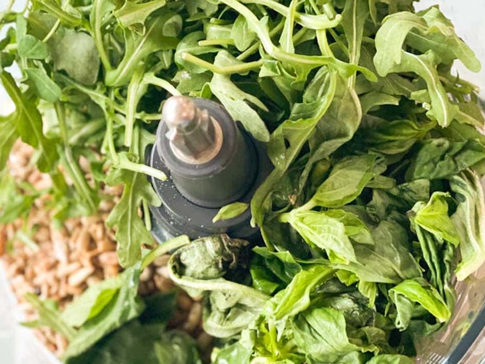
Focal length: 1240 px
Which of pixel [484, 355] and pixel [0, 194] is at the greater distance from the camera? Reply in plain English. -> Probably pixel [0, 194].
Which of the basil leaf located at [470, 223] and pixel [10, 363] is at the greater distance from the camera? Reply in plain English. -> Probably pixel [10, 363].
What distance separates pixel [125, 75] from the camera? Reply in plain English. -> 19.0in from the camera.
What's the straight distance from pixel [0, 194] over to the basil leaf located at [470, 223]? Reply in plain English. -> approx 9.9in
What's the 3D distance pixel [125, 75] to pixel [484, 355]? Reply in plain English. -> Just about 6.8in.
